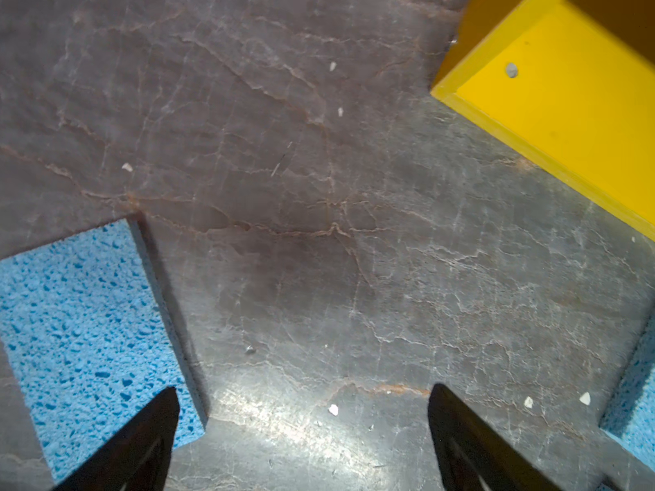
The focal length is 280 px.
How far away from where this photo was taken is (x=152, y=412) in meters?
0.077

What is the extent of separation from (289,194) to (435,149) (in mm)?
109

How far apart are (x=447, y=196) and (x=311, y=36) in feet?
0.452

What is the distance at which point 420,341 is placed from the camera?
195 mm

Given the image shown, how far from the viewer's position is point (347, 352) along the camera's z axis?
0.183 m

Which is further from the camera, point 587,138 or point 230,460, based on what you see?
point 587,138

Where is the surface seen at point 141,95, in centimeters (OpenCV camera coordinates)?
(-11.4, -8.6, 15.8)

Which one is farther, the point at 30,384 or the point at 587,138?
the point at 587,138

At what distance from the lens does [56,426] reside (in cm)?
13.4

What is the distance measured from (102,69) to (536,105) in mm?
284

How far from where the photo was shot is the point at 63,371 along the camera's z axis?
0.447 ft

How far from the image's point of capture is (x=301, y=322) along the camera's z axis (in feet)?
0.580

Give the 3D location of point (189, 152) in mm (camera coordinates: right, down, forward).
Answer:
(-86, -54, 164)

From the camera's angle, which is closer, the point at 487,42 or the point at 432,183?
the point at 487,42

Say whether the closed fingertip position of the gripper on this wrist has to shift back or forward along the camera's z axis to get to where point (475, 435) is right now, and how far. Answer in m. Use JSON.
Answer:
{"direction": "back", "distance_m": 0.019}

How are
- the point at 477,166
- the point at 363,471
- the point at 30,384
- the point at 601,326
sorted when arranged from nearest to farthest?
the point at 30,384
the point at 363,471
the point at 477,166
the point at 601,326

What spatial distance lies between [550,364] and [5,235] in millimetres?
364

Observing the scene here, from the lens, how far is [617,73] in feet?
0.715

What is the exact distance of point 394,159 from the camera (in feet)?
0.639

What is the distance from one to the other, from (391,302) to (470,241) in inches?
2.80

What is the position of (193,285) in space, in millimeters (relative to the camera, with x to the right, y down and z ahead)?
(-82, 23, 163)

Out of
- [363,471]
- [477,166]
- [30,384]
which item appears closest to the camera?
[30,384]

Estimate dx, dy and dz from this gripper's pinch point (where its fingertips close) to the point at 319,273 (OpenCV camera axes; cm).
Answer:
(0.4, -3.3, 8.6)

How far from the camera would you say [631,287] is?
0.777ft

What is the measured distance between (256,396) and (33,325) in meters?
0.127

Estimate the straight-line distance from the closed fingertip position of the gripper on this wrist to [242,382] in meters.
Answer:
0.090

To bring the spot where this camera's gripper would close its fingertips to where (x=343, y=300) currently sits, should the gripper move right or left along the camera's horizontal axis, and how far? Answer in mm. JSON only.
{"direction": "right", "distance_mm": 19}
